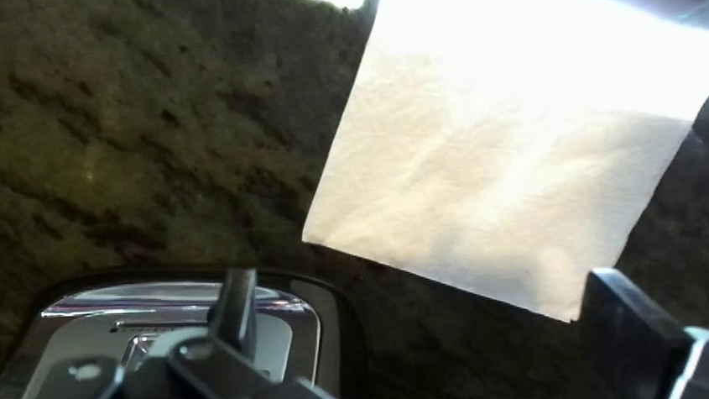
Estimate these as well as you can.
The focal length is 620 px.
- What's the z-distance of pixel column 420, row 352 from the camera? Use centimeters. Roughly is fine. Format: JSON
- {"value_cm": 34}
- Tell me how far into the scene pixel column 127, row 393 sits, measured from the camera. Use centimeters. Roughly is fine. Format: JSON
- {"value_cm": 11}
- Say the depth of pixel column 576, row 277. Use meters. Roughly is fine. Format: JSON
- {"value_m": 0.33}
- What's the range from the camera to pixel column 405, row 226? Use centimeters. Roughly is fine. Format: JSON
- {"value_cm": 31}
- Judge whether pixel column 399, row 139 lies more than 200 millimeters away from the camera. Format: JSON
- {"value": true}
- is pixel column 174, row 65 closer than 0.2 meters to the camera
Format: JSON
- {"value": false}
